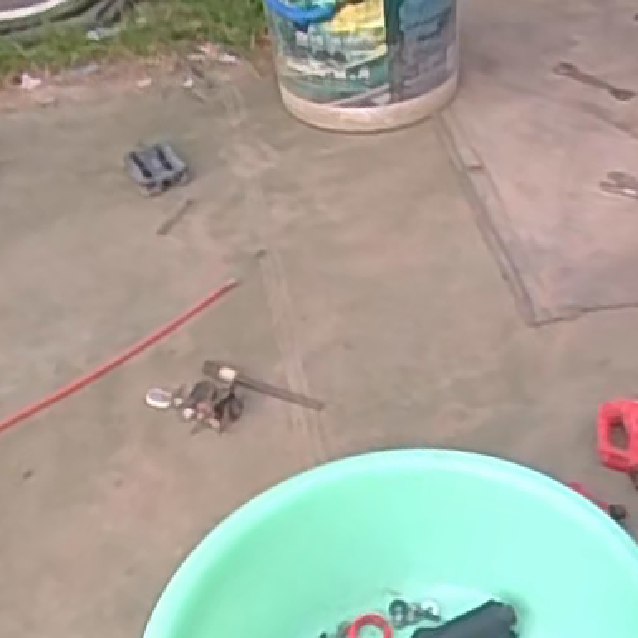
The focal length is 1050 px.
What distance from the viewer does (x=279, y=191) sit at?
1391 millimetres

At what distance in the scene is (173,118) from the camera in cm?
157.1

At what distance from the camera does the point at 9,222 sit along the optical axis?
1.391 metres

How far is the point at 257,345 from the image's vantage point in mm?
1148

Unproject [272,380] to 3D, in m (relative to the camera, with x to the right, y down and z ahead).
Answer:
(-0.048, 0.063, 1.102)

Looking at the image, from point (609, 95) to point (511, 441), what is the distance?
0.699 metres

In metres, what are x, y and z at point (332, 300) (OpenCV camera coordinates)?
(0.016, -0.021, 1.215)

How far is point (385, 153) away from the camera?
1.424 m

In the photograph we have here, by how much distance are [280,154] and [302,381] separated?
0.468 m

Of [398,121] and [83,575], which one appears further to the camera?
[398,121]

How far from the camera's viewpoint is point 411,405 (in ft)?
3.464

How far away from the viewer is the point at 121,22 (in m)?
1.812

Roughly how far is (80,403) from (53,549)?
0.548 feet

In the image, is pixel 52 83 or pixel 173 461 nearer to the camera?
pixel 173 461

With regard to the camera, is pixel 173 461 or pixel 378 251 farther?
pixel 378 251

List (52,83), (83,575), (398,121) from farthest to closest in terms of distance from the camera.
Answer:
(52,83)
(398,121)
(83,575)

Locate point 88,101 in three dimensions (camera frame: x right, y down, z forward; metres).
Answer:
(-0.356, -0.337, 1.656)

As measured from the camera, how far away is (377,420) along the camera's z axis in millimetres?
1040

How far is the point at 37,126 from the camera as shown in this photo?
5.249 ft

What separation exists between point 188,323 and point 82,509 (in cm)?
25.1

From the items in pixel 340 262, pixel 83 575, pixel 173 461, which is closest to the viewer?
pixel 83 575

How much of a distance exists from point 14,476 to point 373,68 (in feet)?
2.414

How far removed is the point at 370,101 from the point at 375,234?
0.250 metres
